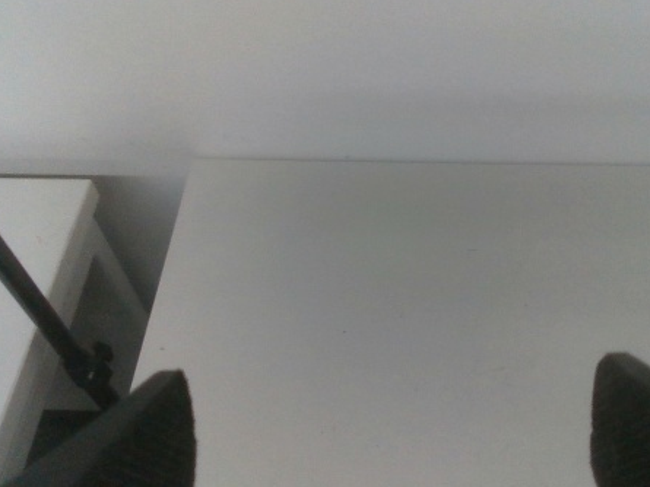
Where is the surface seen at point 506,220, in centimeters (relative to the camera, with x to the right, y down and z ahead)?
(17.9, -2.2, 64.3)

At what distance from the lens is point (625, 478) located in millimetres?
103

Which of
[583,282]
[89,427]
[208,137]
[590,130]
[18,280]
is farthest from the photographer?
[208,137]

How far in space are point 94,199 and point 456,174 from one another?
37.9 centimetres

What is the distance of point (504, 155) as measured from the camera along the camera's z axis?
26.86 inches

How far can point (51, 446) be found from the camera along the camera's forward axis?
23.41 inches

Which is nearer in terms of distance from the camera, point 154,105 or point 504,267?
point 504,267

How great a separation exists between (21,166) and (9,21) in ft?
0.645

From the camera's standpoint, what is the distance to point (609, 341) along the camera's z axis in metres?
0.552

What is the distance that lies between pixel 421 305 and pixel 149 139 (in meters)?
0.338

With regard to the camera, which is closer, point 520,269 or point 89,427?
point 89,427

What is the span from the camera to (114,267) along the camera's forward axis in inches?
30.56

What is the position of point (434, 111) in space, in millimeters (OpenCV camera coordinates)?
(108, -131, 646)

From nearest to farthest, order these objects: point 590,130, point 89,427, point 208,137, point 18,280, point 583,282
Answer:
point 89,427, point 18,280, point 583,282, point 590,130, point 208,137

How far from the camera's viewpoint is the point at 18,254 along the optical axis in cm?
65.2

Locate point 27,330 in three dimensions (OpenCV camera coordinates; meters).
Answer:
(-0.255, 0.075, 0.595)

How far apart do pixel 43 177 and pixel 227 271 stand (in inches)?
11.13

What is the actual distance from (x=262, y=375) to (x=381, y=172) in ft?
0.840

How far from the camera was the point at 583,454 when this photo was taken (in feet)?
1.623

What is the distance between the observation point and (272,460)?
0.515 meters

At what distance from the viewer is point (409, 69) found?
0.609 m

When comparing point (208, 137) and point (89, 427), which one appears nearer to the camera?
point (89, 427)

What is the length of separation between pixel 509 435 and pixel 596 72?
0.335m
